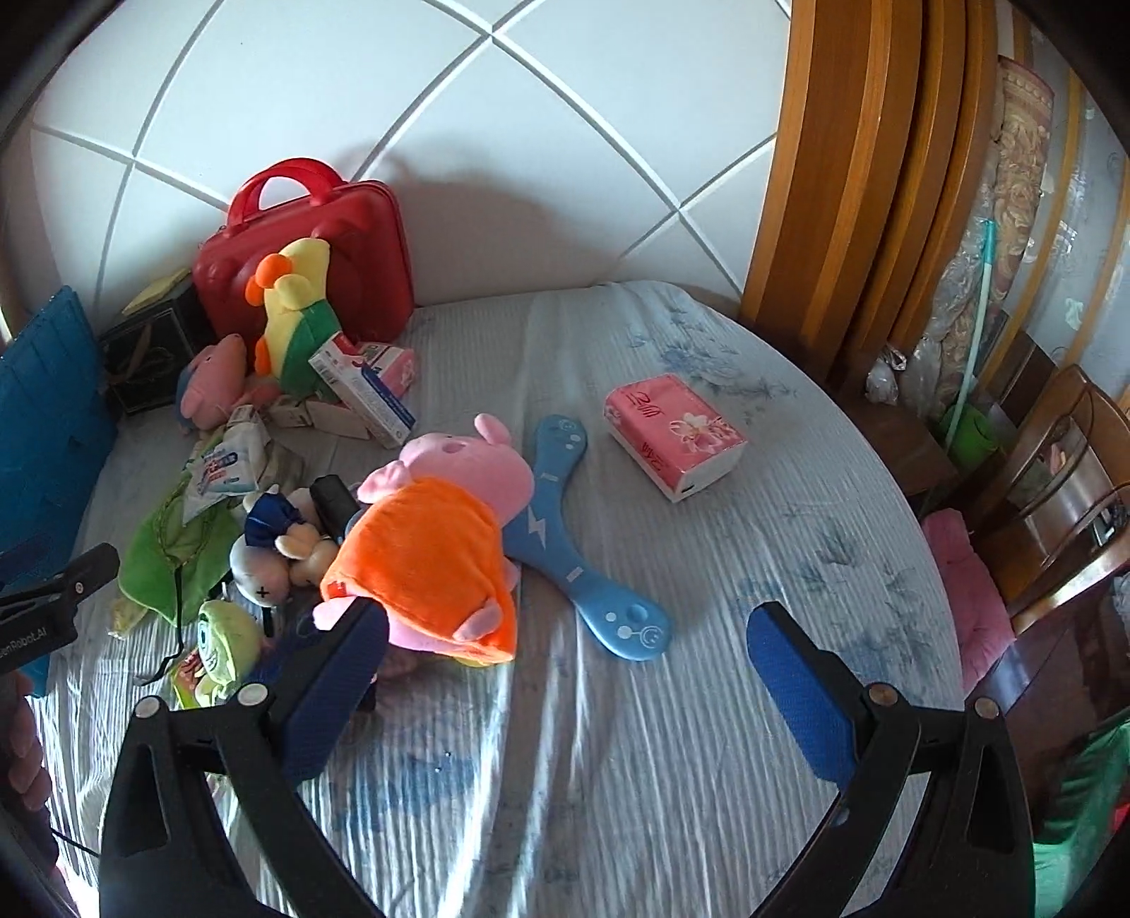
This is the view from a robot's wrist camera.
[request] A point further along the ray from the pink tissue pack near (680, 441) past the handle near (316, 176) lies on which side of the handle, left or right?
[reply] left
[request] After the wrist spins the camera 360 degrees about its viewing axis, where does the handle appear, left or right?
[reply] left
